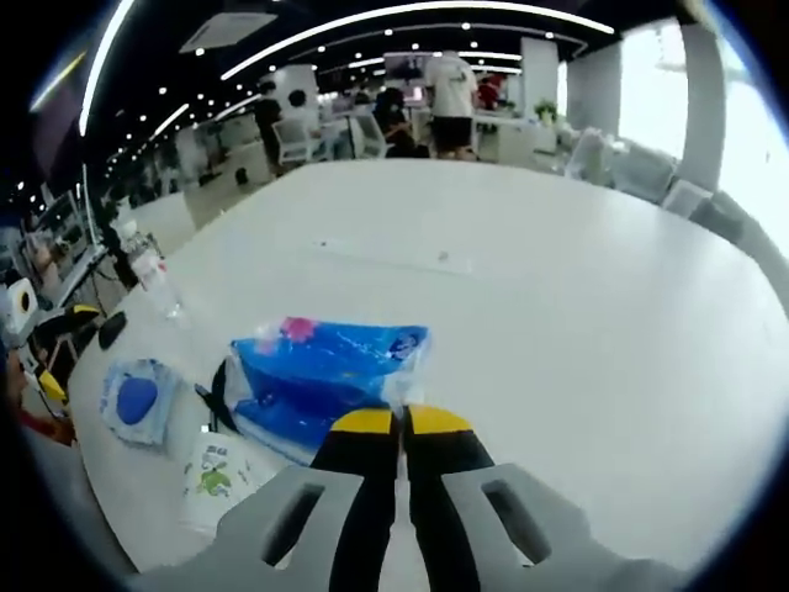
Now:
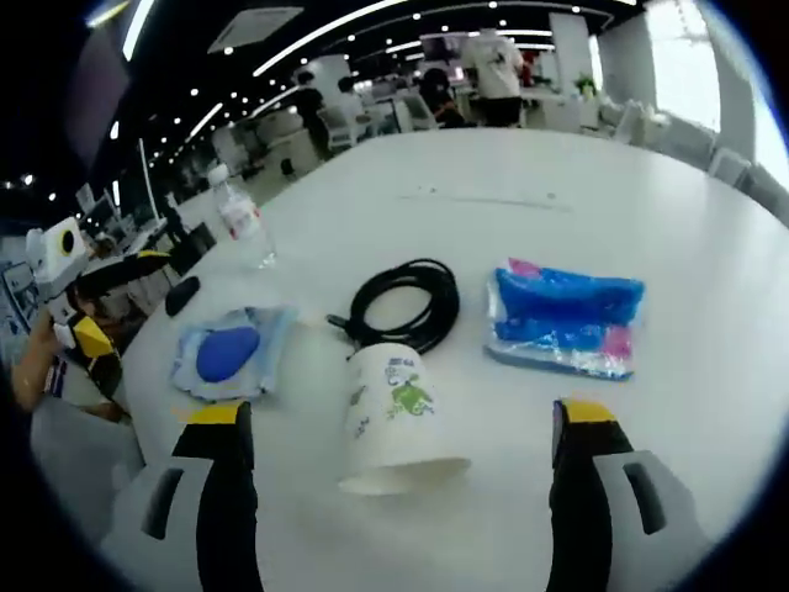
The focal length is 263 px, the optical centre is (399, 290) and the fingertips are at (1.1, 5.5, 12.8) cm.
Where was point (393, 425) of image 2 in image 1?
[197, 499]
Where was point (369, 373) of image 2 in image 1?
[195, 454]
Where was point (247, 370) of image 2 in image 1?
[147, 420]
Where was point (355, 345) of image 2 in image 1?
[212, 415]
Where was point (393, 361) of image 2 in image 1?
[210, 449]
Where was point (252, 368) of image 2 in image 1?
[150, 418]
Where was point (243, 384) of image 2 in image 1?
[145, 431]
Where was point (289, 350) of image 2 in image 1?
[176, 407]
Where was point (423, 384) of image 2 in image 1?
[228, 470]
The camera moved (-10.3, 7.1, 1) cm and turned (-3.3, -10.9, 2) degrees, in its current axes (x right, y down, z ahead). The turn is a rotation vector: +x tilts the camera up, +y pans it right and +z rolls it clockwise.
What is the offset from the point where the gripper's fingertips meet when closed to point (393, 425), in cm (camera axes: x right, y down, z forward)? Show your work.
Same point in image 1: (197, 499)
Lens distortion: too large to triangulate
Depth by eye ≈ 10.8 cm
Right of the camera ≈ -0.3 cm
Down from the camera ≈ 6.1 cm
From the fingertips = (right, down, depth) - fingertips = (-0.3, 6.1, 10.8) - (1.1, 5.5, 12.8) = (-1.4, 0.6, -2.0) cm
Between the fingers? yes
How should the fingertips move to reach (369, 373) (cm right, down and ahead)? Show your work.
Same point in image 1: (195, 454)
Lens distortion: too large to triangulate
Depth by eye ≈ 14.0 cm
Right of the camera ≈ -1.7 cm
Down from the camera ≈ 4.6 cm
From the fingertips = (right, down, depth) - fingertips = (-1.7, 4.6, 14.0) - (1.1, 5.5, 12.8) = (-2.8, -0.9, 1.2) cm
Between the fingers? maybe
